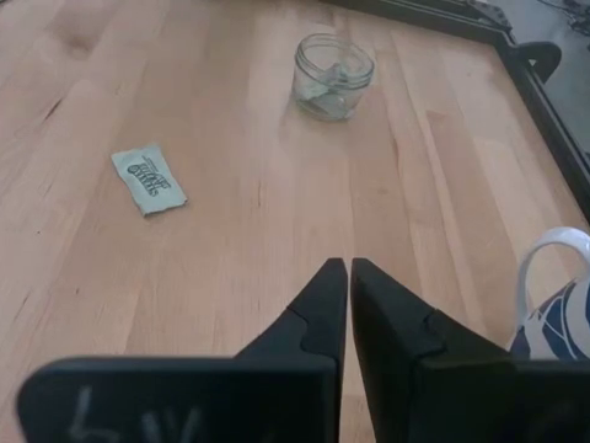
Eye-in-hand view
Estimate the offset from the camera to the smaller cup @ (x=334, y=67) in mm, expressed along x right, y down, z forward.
[24, -138, 356]
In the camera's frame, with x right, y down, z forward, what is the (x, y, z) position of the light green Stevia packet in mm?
[-123, -42, 293]
